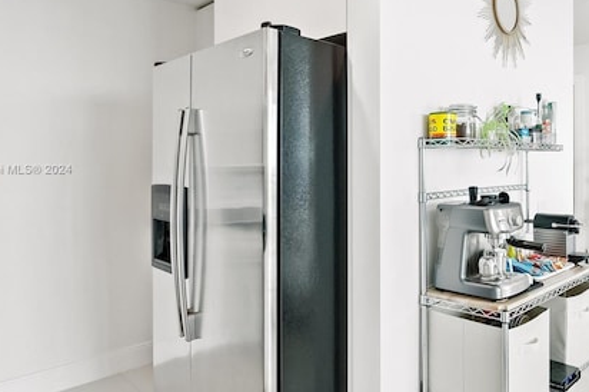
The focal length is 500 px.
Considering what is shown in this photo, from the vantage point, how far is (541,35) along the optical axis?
2763 millimetres

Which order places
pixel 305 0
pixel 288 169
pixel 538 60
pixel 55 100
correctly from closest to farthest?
pixel 288 169 < pixel 305 0 < pixel 538 60 < pixel 55 100

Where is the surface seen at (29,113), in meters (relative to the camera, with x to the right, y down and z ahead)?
(-1.57, -0.50, 3.16)

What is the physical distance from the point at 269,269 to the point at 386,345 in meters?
0.56

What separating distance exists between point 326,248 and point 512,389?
857mm

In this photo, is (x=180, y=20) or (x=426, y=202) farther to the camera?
(x=180, y=20)

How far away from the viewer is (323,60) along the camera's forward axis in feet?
6.34

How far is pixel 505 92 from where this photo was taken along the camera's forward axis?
2.51 m

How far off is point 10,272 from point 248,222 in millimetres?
1977

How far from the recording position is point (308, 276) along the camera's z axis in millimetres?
1936

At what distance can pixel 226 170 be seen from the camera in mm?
1947

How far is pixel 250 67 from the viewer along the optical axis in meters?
1.82

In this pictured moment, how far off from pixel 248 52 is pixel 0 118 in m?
1.96

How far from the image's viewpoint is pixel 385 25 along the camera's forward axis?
1.88 m

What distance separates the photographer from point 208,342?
2.09 m

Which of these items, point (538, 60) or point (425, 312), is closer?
point (425, 312)

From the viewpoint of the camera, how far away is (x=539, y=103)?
8.65ft

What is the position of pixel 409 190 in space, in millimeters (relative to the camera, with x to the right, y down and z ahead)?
(473, -21, 2014)

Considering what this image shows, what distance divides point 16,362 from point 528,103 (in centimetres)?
332

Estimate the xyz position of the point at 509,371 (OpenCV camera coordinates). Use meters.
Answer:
(0.78, 0.63, 1.77)

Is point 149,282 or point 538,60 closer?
point 538,60

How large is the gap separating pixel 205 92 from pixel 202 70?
9 cm

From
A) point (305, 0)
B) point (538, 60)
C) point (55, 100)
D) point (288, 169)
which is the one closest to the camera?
point (288, 169)
